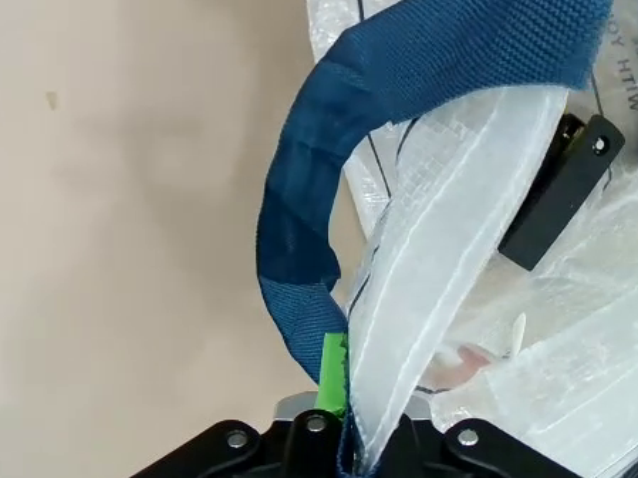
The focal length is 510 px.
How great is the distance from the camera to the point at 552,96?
0.09 m

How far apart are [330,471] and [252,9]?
349mm

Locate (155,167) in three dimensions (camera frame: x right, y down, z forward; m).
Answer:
(-0.122, -0.052, 0.367)

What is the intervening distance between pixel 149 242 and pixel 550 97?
0.34 meters

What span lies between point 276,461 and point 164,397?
1.119 feet

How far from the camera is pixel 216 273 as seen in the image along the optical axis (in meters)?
0.39

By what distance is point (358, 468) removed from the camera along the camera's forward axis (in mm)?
91

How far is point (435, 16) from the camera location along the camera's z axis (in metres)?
0.09

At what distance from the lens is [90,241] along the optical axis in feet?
1.21

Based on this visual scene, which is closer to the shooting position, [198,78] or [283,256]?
[283,256]

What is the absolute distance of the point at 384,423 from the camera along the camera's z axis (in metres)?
0.10

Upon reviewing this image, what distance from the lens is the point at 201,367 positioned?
0.40 m

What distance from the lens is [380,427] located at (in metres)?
0.10

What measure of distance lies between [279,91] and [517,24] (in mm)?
305

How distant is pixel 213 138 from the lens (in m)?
0.37

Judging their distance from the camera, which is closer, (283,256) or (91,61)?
(283,256)

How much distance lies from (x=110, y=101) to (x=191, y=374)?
22.1cm

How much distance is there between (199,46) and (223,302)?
19.5cm

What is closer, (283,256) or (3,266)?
(283,256)

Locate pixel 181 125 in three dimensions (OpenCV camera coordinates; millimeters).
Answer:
(-103, -83, 365)

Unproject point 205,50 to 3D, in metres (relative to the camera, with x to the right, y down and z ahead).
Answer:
(-0.086, -0.138, 0.357)
